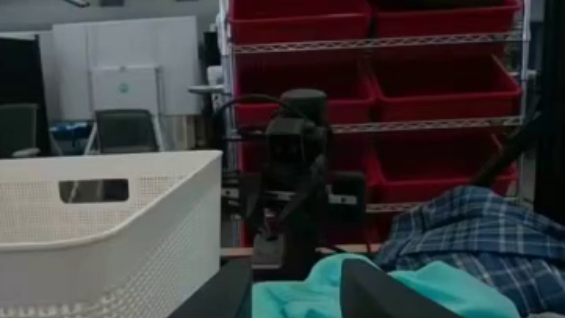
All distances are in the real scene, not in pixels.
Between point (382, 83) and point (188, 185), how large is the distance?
2147 mm

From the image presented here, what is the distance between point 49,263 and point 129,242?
0.123ft

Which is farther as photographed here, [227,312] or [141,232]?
[141,232]

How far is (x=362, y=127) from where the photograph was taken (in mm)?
2240

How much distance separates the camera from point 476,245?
0.582 meters

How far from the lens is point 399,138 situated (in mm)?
2285

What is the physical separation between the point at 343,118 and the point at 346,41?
32.8cm

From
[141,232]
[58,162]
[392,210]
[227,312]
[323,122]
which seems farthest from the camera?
[392,210]

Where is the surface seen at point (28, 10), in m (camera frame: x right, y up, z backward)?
(-2.578, 1.509, -5.117)

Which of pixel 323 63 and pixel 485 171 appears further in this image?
pixel 323 63

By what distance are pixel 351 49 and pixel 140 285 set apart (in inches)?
83.42

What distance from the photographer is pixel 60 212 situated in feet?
1.781

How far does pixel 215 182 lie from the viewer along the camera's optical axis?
45.7 centimetres

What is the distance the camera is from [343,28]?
220.8 cm

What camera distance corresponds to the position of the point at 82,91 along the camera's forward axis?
4809mm

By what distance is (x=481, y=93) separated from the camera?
2188 millimetres

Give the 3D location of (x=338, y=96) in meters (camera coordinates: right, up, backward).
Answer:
(0.254, 0.283, -2.358)

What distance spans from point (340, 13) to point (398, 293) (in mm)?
2409

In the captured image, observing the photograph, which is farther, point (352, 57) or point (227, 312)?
point (352, 57)

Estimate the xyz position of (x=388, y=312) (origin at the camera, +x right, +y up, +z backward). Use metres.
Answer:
(0.017, -0.024, -0.079)

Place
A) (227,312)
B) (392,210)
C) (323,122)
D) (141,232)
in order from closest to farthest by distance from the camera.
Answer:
(227,312)
(141,232)
(323,122)
(392,210)

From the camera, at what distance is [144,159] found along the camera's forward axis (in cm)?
54.1

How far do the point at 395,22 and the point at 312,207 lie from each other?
1.786 metres
